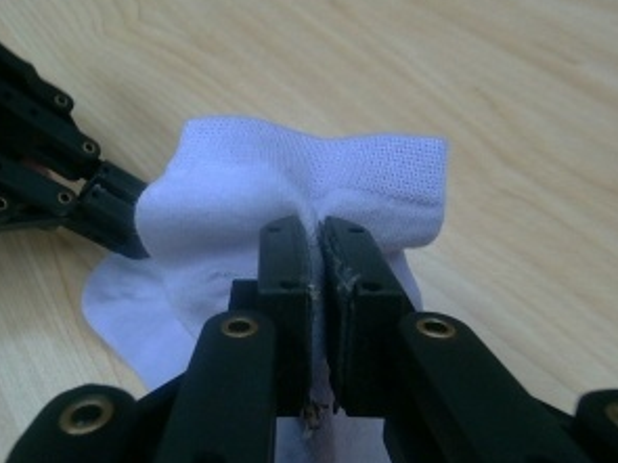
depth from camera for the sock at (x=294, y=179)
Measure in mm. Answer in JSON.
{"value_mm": 112}

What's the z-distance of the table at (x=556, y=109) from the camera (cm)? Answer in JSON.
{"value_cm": 25.3}

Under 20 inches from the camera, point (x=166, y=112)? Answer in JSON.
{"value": true}

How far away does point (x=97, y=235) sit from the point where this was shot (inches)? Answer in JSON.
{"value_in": 6.8}

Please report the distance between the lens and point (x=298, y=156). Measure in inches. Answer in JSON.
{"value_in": 4.5}

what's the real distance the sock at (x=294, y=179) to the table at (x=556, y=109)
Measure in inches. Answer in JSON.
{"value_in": 7.9}

